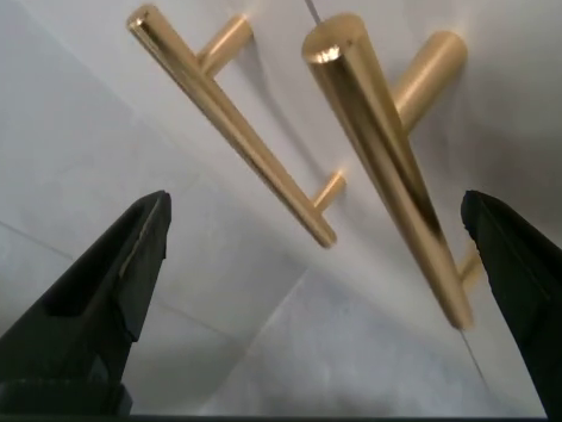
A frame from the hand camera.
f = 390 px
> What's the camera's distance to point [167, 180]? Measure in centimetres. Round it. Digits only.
55
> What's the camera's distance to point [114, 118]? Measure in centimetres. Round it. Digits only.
47
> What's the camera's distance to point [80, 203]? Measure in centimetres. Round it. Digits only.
49
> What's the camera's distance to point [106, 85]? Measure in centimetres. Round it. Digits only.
45
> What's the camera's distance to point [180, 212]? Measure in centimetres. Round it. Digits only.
59
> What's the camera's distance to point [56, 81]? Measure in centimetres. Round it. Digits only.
43
